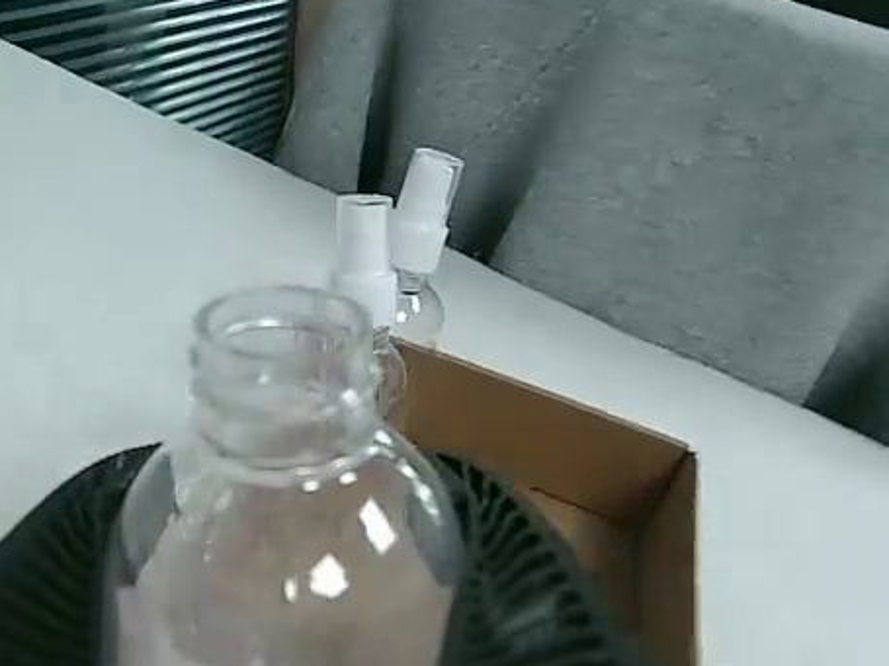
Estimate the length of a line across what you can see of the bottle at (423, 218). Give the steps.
Actual size ≈ 7.3 cm
Edges: (409, 340), (432, 150)
Size in the image = √((432 − 409)² + (340 − 150)²) = 191 px
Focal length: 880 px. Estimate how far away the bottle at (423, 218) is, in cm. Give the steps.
Depth = focal length × actual size ÷ size in the image = 880 × 7.3 ÷ 191 = 33.6 cm
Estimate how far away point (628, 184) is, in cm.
48.7
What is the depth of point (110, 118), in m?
0.612
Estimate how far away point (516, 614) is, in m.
0.092
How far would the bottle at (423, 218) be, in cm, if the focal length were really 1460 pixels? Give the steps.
Depth = focal length × actual size ÷ size in the image = 1460 × 7.3 ÷ 191 = 55.8 cm
